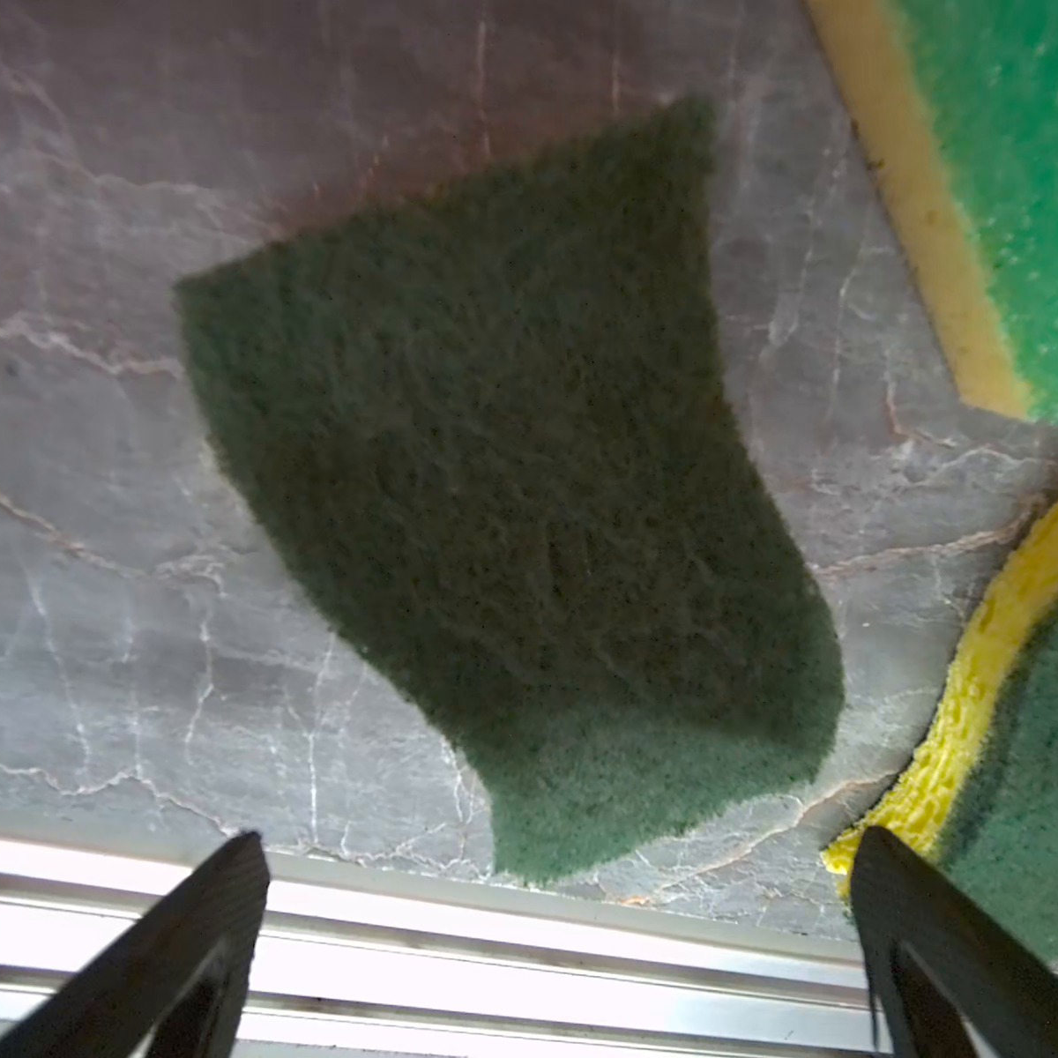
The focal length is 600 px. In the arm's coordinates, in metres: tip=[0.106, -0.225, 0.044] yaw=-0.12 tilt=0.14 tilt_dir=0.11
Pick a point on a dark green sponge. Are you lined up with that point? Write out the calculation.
Dark green sponge: pixel (456, 368)
Where the gripper would land: (551, 804)
Gap right in the image ≈ -0.012 m
Gap up in the image ≈ 0.071 m
Image right, in the arm's axes = (cos(yaw), sin(yaw)) = (cos(-0.12), sin(-0.12)) = (0.993, -0.120)
Image up, in the arm's axes = (-sin(yaw), cos(yaw)) = (0.120, 0.993)
Move = gap right × image right + gap up × image up = -0.012 × (0.993, -0.120) + 0.071 × (0.120, 0.993) = (-0.003, 0.072) m
Target = tip + move = (0.106, -0.225) + (-0.003, 0.072) = (0.103, -0.153) m
Length of the move = √((-0.003)² + 0.072²) = 0.072 m
Lined up (within 0.02 m)? 0.072 ≥ 0.02, so no
